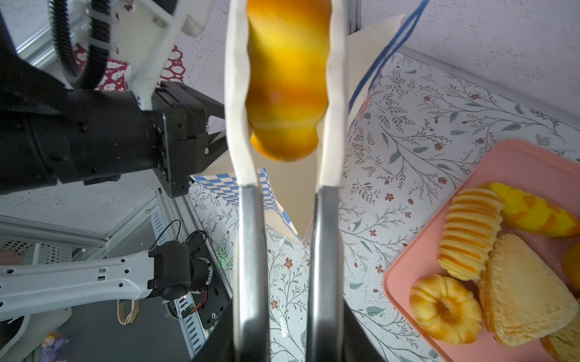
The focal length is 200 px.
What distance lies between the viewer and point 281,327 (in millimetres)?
389

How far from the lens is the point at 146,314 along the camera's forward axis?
479mm

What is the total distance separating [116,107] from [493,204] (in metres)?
0.488

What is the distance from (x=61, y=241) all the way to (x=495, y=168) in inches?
40.19

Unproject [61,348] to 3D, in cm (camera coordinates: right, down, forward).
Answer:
(-56.8, 40.6, 50.6)

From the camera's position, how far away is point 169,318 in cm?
46.0

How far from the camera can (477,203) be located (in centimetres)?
33.2

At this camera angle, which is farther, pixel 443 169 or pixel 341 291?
pixel 443 169

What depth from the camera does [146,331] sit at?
46.1 centimetres

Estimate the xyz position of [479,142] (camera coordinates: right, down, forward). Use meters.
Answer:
(0.394, -0.064, 0.416)

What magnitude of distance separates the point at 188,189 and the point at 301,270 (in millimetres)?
329

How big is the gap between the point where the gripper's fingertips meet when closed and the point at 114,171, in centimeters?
14.5

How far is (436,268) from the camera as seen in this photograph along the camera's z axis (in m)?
0.352

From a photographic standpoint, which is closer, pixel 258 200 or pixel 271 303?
pixel 258 200

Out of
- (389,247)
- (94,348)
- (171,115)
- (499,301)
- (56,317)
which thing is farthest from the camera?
(56,317)

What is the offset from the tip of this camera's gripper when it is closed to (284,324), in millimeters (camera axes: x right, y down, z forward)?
(-6, 218, 295)

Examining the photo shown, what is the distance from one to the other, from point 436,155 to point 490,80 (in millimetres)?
239

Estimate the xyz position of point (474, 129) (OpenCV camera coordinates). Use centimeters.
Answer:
(39.6, -9.2, 42.8)

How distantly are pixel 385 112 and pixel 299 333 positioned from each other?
0.496 metres

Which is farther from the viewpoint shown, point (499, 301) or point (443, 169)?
point (443, 169)

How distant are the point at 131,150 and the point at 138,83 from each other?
1.70 inches

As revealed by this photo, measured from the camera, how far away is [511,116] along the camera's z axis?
1.366ft

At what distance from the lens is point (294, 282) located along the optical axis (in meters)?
0.414

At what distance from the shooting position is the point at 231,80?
68 millimetres

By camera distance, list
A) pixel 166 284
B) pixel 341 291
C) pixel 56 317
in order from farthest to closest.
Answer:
pixel 56 317
pixel 166 284
pixel 341 291

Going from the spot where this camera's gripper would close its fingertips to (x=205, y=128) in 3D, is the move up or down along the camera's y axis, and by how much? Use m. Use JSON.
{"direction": "up", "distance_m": 0.085}

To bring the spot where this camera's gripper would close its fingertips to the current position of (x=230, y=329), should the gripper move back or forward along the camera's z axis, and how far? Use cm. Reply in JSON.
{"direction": "back", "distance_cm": 2.6}
